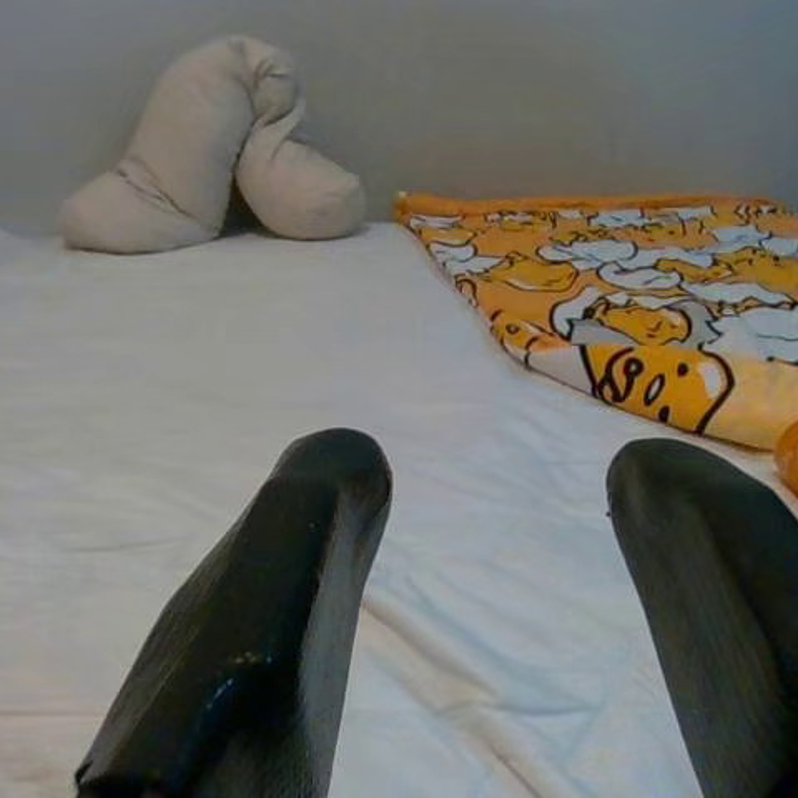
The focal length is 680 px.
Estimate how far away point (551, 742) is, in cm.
28.1
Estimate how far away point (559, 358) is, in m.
0.58
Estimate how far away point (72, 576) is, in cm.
36.3
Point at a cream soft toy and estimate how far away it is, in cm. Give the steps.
Position in the image: (223, 115)
Opposite edges: (199, 47), (214, 236)
Span in pixels = sqrt((214 - 199)^2 + (236 - 47)^2) = 190 px
True span: about 27.1 cm
Distance = focal length * true span / span in pixels = 680 * 27.1 / 190 = 97.0 cm
